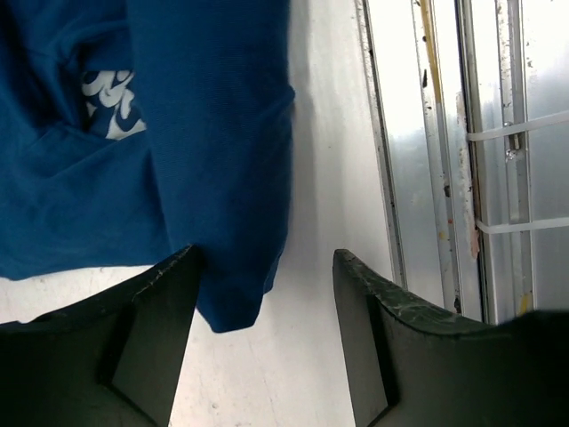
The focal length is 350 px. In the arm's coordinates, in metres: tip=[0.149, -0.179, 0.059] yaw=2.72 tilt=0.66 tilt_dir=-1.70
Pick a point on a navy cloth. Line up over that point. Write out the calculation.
Navy cloth: pixel (90, 200)
Going straight down, the gripper lands at: (270, 248)
Error right in the picture ≈ -0.105 m
Error up in the picture ≈ 0.015 m
Picture right, in the arm's axes = (cos(yaw), sin(yaw)) = (cos(2.72), sin(2.72)) = (-0.912, 0.409)
Picture up, in the arm's axes = (-sin(yaw), cos(yaw)) = (-0.409, -0.912)
Move = error right × picture right + error up × picture up = -0.105 × (-0.912, 0.409) + 0.015 × (-0.409, -0.912) = (0.090, -0.057) m
New position = tip + move = (0.149, -0.179) + (0.090, -0.057) = (0.239, -0.236) m
Length of the move = √(0.090² + (-0.057)²) = 0.107 m
Already lined up (within 0.02 m)? 0.107 ≥ 0.02, so no
